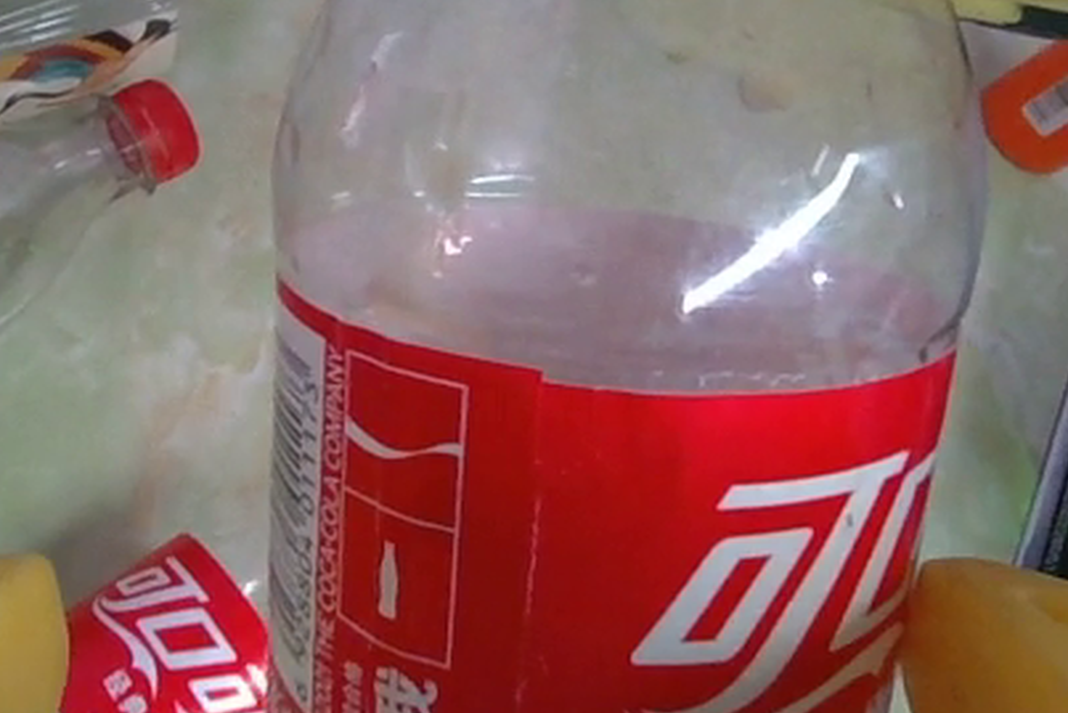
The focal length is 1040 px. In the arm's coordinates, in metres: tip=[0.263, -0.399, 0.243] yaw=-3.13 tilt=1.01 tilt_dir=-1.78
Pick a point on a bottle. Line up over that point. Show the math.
Bottle: pixel (629, 250)
Spot straight below the gripper: (481, 544)
Error right in the image ≈ -0.002 m
Error up in the image ≈ 0.015 m
Image right, in the arm's axes = (cos(yaw), sin(yaw)) = (cos(-3.13), sin(-3.13)) = (-1.000, -0.012)
Image up, in the arm's axes = (-sin(yaw), cos(yaw)) = (0.012, -1.000)
Move = error right × image right + error up × image up = -0.002 × (-1.000, -0.012) + 0.015 × (0.012, -1.000) = (0.002, -0.015) m
New position = tip + move = (0.263, -0.399) + (0.002, -0.015) = (0.265, -0.414) m
Distance to move = √(0.002² + (-0.015)²) = 0.015 m
Already lined up (within 0.02 m)? 0.015 < 0.02, so yes
